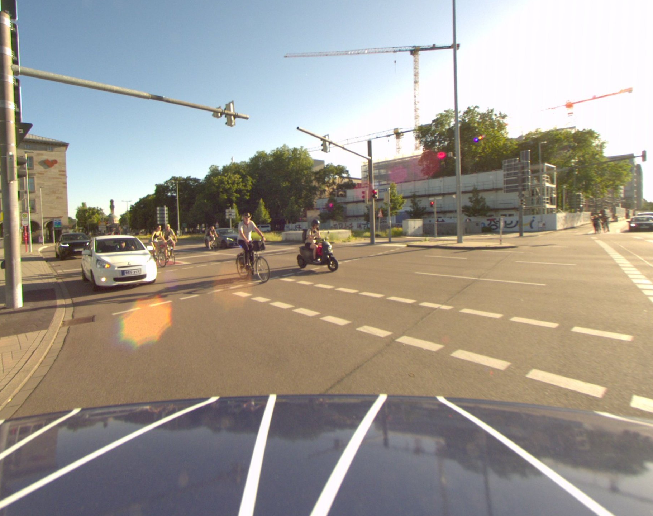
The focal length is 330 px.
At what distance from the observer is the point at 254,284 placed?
9.15 m

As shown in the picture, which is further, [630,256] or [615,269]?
[630,256]

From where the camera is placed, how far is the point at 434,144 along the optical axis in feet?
209

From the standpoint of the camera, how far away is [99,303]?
285 inches

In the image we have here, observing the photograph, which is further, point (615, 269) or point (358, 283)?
point (615, 269)

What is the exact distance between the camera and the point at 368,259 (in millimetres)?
13961

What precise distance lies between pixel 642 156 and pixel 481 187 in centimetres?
2520

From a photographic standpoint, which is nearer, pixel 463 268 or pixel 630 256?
pixel 463 268

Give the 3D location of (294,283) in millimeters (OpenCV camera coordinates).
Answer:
(-970, 697, 9053)

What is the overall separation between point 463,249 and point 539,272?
5949mm

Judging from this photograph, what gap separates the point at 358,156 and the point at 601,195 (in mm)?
65841

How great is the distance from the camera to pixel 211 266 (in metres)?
13.4

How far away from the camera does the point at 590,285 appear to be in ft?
27.9

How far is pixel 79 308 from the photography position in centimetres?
662

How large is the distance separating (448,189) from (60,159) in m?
72.5

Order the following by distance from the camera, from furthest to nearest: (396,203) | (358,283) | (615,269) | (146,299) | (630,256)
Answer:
1. (396,203)
2. (630,256)
3. (615,269)
4. (358,283)
5. (146,299)

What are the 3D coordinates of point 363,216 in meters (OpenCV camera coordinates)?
(6.58, -8.36, 66.39)

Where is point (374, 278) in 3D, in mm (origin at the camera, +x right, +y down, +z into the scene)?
(1230, 546, 9678)

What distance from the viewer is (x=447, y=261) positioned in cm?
1283

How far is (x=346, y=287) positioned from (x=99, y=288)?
20.7ft

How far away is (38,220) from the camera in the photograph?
179 feet

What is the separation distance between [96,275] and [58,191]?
69.6 m

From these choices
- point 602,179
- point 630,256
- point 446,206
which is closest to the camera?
point 630,256
